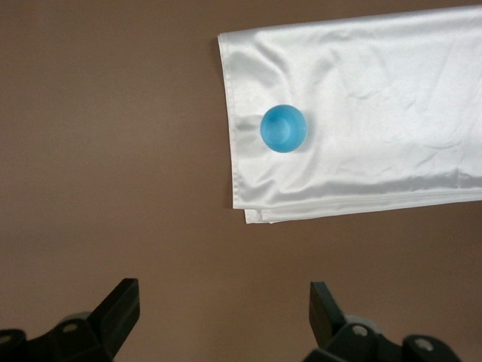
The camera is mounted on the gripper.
| the blue cup left-right relation to gripper | right |
| the blue cup forward distance from tips along the approach axis (m) | 0.301 |
| wrist-cam vertical offset from the gripper axis to the blue cup (m; use signs: + is up) | 0.129 |
